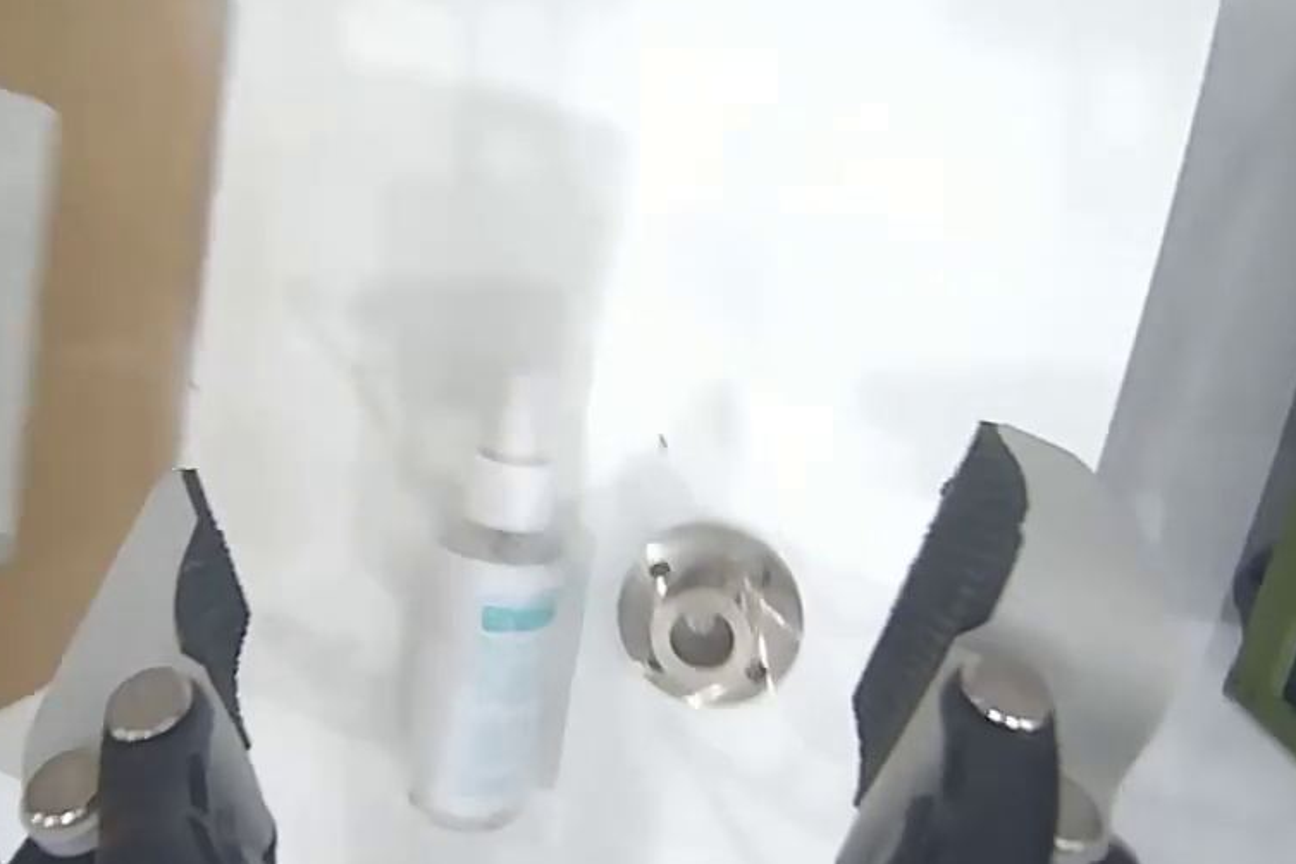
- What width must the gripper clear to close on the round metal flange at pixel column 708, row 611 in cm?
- 5.6 centimetres
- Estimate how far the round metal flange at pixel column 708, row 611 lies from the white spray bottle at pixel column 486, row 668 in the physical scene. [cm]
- 6.9 centimetres
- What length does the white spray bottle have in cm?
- 13.9 centimetres
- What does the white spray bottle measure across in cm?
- 3.8 centimetres
